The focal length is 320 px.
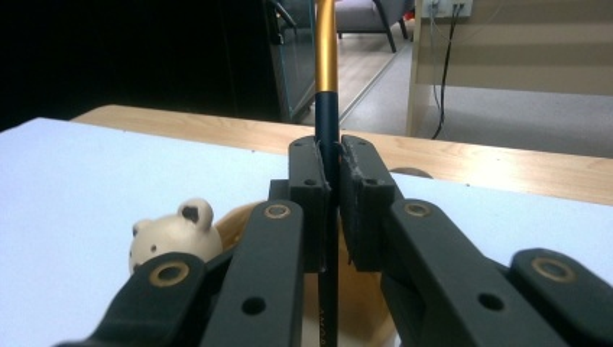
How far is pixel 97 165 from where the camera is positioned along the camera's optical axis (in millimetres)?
337

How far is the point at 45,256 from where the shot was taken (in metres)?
0.23

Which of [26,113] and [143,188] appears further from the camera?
[26,113]

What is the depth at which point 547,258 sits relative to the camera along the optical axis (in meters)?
0.06

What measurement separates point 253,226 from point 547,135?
1.97 metres

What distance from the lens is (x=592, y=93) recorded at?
1.14 metres

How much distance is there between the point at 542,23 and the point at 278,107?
42.25 inches

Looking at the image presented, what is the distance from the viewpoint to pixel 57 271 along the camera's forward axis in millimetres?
219

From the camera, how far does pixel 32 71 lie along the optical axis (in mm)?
991

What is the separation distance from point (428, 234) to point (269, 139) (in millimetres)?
327

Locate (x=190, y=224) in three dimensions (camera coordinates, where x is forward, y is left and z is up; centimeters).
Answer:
(9.0, 3.3, -1.5)

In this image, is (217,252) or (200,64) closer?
(217,252)

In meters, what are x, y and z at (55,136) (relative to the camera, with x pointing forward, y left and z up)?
(0.408, 0.328, 0.048)

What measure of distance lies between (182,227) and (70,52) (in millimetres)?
1332

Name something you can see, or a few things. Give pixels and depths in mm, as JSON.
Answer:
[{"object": "upright pen", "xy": [326, 114], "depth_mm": 97}]

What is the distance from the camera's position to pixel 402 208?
2.90 inches

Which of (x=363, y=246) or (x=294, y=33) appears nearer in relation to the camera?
(x=363, y=246)

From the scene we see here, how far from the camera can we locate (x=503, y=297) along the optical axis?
0.05 m
